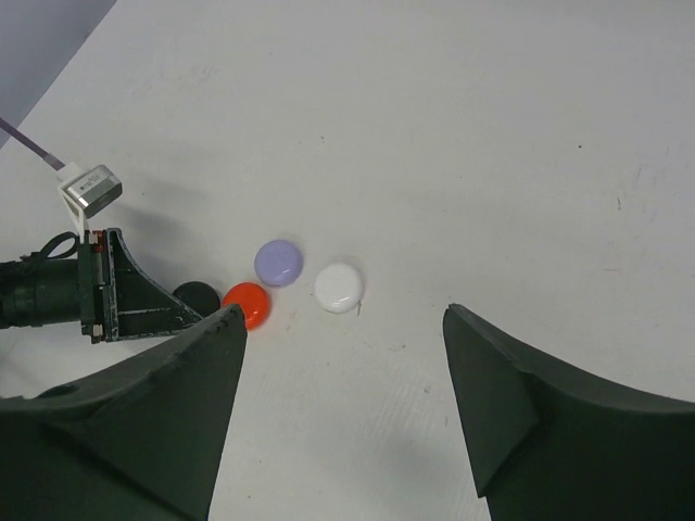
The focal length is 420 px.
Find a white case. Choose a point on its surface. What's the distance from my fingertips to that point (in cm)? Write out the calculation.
Where the fingertips would meet: pixel (345, 313), depth ≈ 14.9 cm
White case: pixel (338, 287), depth ≈ 40.3 cm
Forward = object depth - fingertip depth = 40.3 - 14.9 = 25.4 cm
Right of the fingertips ≈ -0.9 cm
Down from the fingertips ≈ 0.5 cm
Straight-line distance = sqrt(forward^2 + right^2 + down^2) = sqrt(25.4^2 + (-0.9)^2 + 0.5^2) = 25.4 cm
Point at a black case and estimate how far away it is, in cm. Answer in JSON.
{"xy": [197, 294], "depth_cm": 42.6}
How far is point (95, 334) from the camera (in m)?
0.349
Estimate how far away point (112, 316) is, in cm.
35.9
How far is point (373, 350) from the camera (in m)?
0.392
